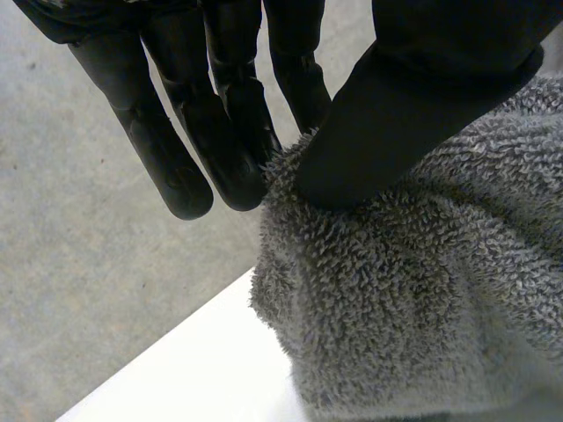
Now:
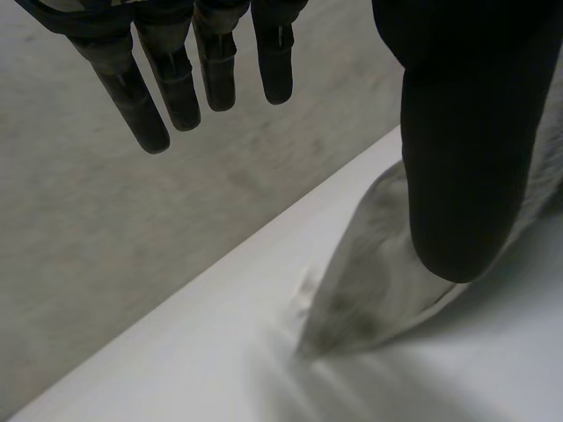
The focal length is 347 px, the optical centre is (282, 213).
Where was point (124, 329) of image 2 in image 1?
[127, 360]
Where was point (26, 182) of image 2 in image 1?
[28, 215]
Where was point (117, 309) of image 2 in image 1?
[120, 340]
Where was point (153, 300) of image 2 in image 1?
[157, 330]
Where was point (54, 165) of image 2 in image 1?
[57, 197]
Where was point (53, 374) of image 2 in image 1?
[54, 408]
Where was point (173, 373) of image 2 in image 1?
out of view
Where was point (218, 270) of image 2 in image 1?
[223, 302]
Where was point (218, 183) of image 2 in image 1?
[223, 212]
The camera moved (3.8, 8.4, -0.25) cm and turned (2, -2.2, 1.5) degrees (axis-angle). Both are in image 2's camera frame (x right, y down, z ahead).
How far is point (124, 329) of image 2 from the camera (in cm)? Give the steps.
Match in image 1: (127, 360)
Lens distortion: small
Corrected for the turn = (127, 360) rotated by (-2, 2.2, -1.5) degrees = (144, 376)
Disparity in y = 376 - 329 = 47 px
Pixels from centre = 376 - 213 = 163 px
Depth = (focal length · move down - pixels from centre · move ahead) / disparity = (347 · 8.4 - 163 · (-0.25)) / 47 = (2914.8 - (-40.75)) / 47 = 2955.55 / 47 = 62.9 cm
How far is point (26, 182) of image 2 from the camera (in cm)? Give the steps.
Match in image 1: (28, 215)
Lens distortion: small
Corrected for the turn = (28, 215) rotated by (-2, 2.2, -1.5) degrees = (48, 233)
Disparity in y = 233 - 182 = 51 px
Pixels from centre = 233 - 213 = 20 px
Depth = (focal length · move down - pixels from centre · move ahead) / disparity = (347 · 8.4 - 20 · (-0.25)) / 51 = (2914.8 - (-5)) / 51 = 2919.8 / 51 = 57.3 cm
